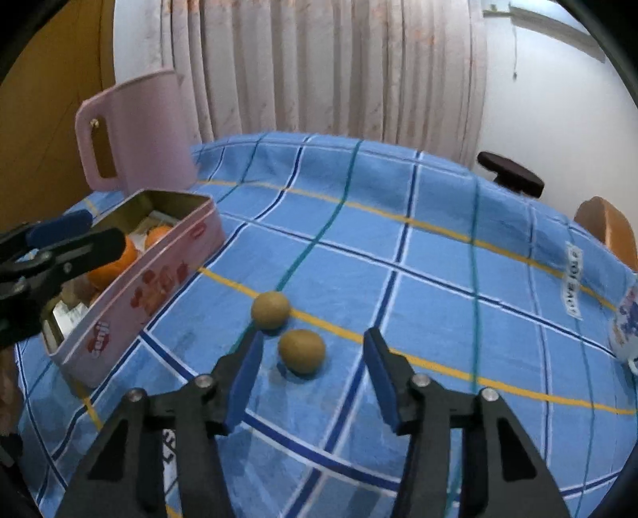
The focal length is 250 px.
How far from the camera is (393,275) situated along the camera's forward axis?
0.192 meters

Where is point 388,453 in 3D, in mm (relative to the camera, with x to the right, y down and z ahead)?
(40, 95, 98)

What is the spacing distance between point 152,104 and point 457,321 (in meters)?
0.435

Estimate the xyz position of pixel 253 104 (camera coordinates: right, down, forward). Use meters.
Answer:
(-0.238, -0.698, 0.814)

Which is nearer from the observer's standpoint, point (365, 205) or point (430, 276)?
point (430, 276)

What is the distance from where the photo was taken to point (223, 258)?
0.700 ft

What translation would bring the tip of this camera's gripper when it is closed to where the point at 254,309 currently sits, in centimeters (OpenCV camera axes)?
(-3.8, -1.3, 2.4)

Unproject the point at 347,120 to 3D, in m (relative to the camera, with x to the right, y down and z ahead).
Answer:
(0.189, -0.790, 1.079)

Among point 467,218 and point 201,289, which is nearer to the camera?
point 201,289

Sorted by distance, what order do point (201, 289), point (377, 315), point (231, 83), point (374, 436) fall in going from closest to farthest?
point (374, 436), point (377, 315), point (201, 289), point (231, 83)

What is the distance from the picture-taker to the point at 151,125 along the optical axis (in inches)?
9.65

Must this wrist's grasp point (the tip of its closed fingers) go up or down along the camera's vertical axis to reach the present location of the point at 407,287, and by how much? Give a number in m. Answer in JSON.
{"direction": "up", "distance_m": 0.025}

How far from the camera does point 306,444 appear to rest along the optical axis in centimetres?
10.4

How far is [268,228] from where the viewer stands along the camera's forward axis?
24.5 cm

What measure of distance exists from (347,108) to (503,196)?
1115 millimetres

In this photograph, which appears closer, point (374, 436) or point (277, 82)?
point (374, 436)

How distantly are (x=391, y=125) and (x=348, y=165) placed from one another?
1204mm

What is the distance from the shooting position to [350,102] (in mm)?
1017

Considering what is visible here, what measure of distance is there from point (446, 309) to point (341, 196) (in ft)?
0.592

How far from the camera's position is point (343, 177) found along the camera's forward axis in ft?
0.926

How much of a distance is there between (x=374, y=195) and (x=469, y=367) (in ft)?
0.685

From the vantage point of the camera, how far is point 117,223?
22.7cm

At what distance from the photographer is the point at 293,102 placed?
903 millimetres

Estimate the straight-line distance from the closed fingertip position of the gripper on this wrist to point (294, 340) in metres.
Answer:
0.010

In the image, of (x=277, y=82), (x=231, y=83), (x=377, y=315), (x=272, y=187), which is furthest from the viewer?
(x=277, y=82)

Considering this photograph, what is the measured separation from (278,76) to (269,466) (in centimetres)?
116.2

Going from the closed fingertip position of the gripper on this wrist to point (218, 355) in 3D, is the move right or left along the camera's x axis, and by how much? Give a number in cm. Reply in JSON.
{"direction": "left", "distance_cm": 6.1}
